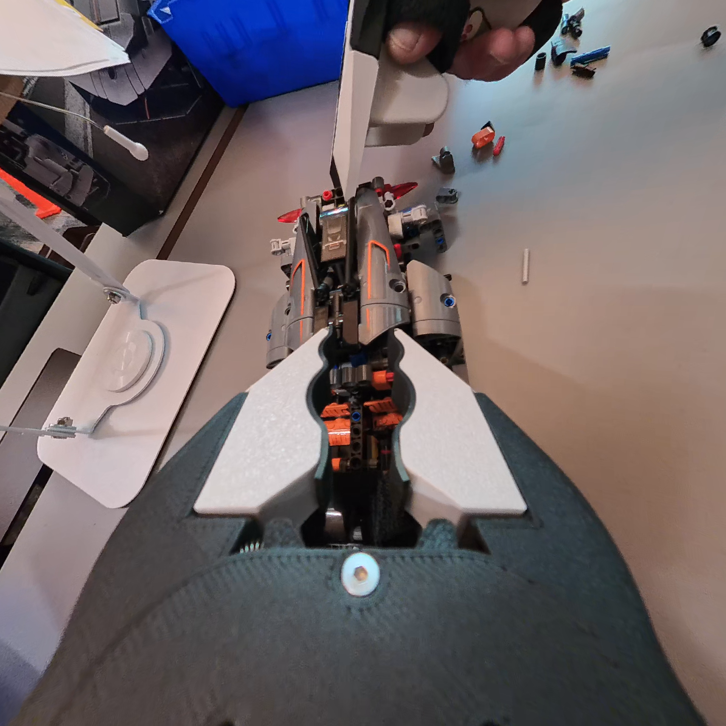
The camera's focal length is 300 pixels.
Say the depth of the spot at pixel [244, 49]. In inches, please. 12.9 inches from the camera.
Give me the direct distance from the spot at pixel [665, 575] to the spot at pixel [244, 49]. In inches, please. ~21.1 inches
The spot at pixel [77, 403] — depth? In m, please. Looks like 0.297 metres.
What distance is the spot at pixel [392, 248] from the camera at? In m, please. Its depth is about 0.167 metres.
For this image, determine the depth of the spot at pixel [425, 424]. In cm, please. Somewhere near 8.2 centimetres.
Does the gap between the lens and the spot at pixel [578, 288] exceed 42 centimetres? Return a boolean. False
